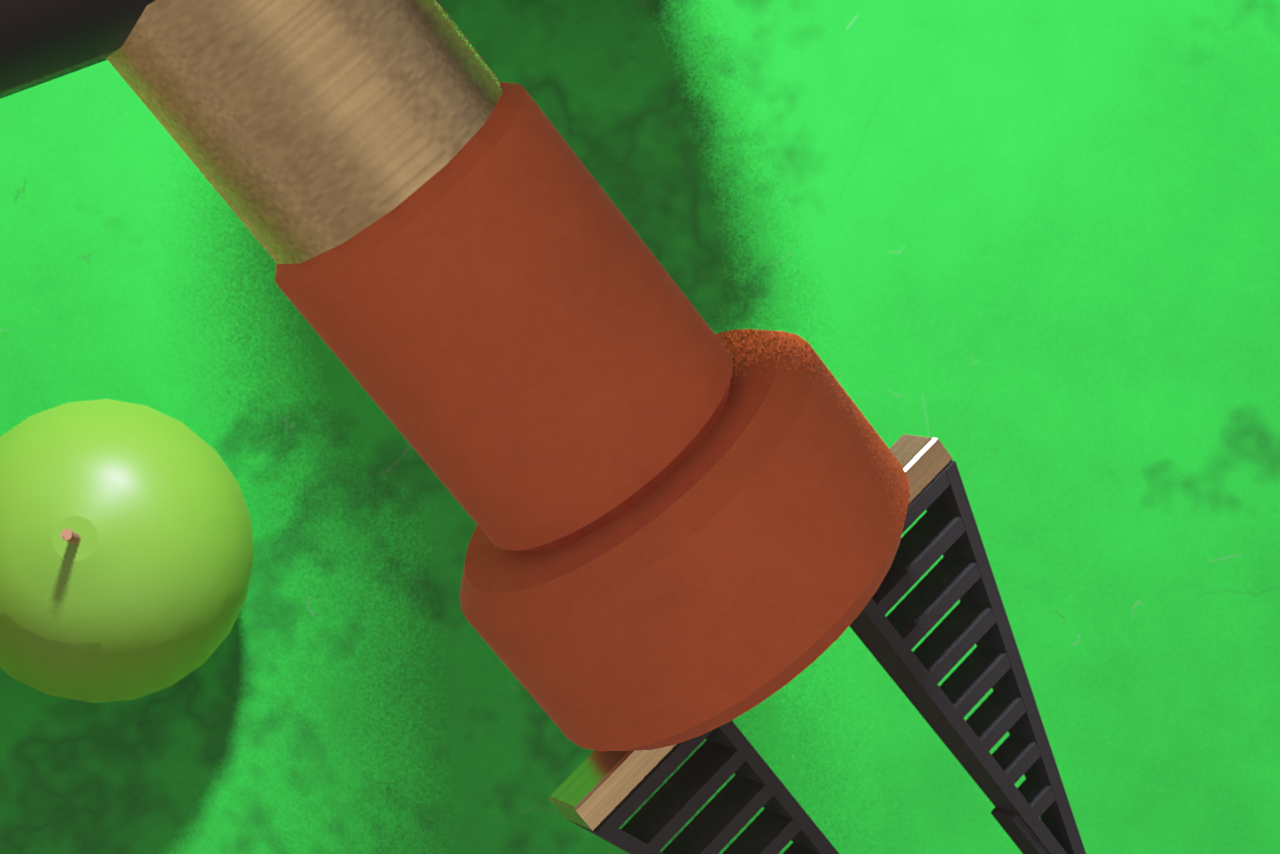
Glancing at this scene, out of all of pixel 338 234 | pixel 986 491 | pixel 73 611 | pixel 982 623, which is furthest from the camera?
pixel 986 491

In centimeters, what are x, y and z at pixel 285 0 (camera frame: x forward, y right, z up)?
(46.8, -5.7, 6.8)

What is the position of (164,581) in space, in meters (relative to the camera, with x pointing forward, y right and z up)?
(0.649, -0.105, -0.034)

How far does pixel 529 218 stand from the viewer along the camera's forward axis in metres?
0.486

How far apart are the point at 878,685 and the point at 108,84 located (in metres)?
0.239

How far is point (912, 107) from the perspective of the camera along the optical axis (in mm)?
724

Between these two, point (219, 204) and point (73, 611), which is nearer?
point (73, 611)

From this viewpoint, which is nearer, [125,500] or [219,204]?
[125,500]

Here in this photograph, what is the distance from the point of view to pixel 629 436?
1.627ft

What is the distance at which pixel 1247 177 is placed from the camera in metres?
0.722

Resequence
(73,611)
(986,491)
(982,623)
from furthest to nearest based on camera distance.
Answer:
(986,491) → (73,611) → (982,623)

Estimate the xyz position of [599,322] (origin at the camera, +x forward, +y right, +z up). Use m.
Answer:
(0.492, -0.007, 0.018)

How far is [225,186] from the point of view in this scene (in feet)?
1.604

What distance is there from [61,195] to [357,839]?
0.173 metres

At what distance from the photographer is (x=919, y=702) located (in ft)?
1.829

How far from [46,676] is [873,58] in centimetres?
25.0

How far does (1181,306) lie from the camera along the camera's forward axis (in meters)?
0.718

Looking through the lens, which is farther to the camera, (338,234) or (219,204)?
(219,204)

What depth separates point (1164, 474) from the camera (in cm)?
71.2

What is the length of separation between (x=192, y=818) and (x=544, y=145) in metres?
0.267

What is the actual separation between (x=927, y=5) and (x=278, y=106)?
0.290 m

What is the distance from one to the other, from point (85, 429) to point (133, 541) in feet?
0.097

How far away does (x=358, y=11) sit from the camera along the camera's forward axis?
1.554ft
